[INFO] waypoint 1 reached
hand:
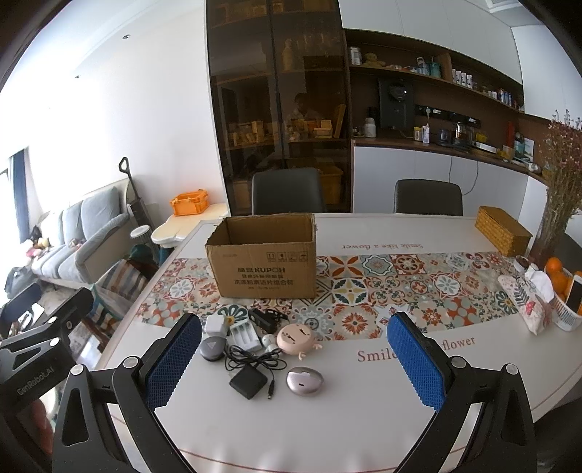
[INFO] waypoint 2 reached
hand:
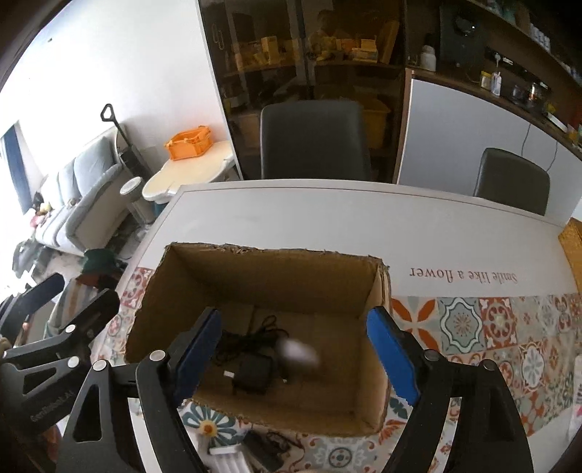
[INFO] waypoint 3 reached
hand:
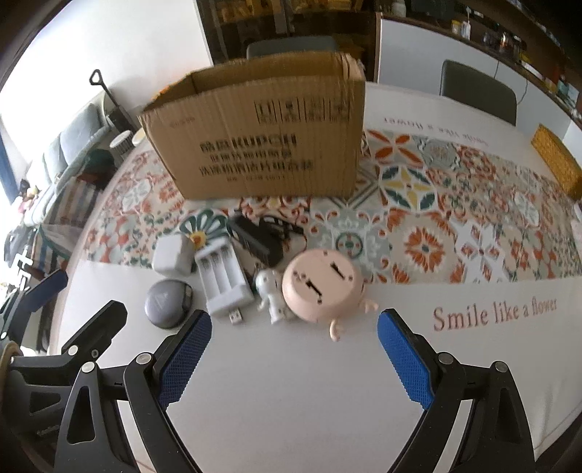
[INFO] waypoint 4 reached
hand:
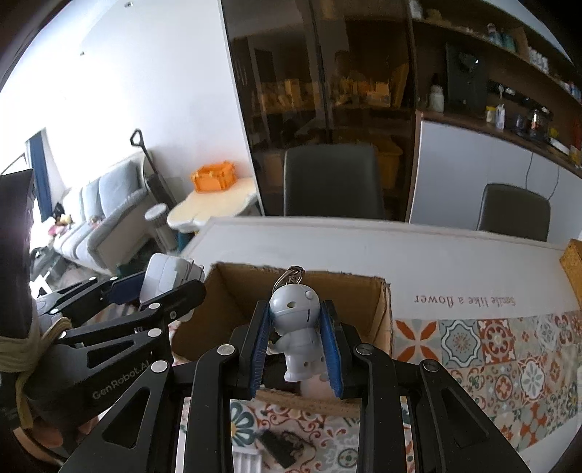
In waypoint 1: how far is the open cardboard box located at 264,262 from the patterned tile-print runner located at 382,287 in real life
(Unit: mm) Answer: 297 millimetres
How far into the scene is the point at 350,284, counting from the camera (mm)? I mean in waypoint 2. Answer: 231 millimetres
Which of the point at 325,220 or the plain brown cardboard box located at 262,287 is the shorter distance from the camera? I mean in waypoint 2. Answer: The plain brown cardboard box located at 262,287
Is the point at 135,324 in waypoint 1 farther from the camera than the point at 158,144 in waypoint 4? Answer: No
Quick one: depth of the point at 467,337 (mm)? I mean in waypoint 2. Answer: 260 millimetres
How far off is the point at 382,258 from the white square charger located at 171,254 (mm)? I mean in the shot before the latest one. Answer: 230 millimetres
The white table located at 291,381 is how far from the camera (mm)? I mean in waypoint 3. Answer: 178 millimetres
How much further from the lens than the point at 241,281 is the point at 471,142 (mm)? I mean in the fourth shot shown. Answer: 344 millimetres
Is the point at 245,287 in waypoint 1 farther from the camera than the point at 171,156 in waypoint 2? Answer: No
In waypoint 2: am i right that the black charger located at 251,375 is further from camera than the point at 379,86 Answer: No
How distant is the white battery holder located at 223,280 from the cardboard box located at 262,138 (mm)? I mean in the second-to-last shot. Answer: 148 millimetres
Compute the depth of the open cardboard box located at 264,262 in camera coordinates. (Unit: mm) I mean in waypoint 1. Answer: 455 millimetres
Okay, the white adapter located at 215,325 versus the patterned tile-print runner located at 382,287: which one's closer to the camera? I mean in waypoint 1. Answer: The white adapter
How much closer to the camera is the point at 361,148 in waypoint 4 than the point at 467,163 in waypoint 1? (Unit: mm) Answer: 273 millimetres
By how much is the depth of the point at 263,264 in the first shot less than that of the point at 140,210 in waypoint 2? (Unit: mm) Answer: 836 millimetres
